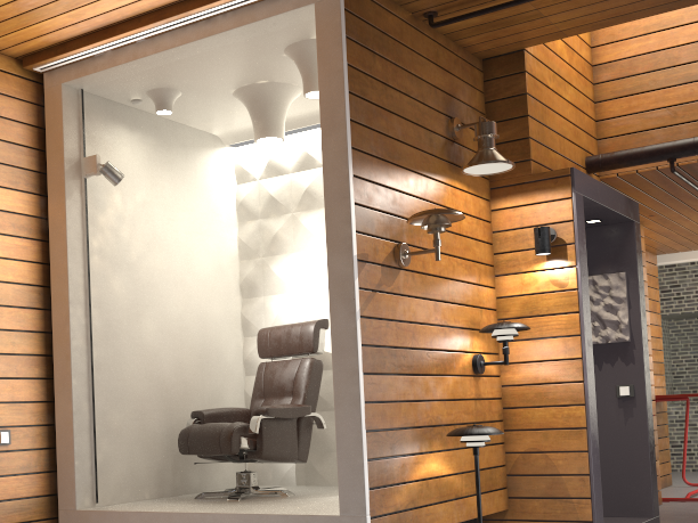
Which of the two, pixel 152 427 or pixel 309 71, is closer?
pixel 309 71

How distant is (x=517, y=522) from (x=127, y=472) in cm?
235

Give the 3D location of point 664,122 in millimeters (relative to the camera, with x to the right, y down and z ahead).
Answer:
(2151, -939, 7255)

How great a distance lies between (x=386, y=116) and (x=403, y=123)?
0.19m

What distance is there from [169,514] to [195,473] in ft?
4.21

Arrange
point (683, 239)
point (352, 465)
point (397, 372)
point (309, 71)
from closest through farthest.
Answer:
point (352, 465) < point (397, 372) < point (309, 71) < point (683, 239)

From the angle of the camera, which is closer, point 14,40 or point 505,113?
point 14,40

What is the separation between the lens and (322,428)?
19.9 feet

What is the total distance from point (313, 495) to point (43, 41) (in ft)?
9.83

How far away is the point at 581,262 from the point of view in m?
6.02

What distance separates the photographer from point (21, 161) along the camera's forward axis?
5729 mm

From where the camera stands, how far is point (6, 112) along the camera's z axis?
5.68 meters

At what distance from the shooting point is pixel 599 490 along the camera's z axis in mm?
5883

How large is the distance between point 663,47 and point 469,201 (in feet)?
7.35

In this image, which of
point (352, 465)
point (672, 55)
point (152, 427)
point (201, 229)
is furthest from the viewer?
point (672, 55)

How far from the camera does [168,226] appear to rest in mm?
6517

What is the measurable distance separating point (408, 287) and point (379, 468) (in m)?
0.99

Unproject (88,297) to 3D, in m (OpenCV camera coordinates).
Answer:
(-1.51, 0.21, 5.78)

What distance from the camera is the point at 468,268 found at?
590 cm

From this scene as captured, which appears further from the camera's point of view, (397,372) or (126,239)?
(126,239)

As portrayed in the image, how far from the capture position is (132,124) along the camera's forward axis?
20.8 feet

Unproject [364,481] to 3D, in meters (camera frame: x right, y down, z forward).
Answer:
(0.07, 1.01, 4.59)

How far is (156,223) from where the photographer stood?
6.42m
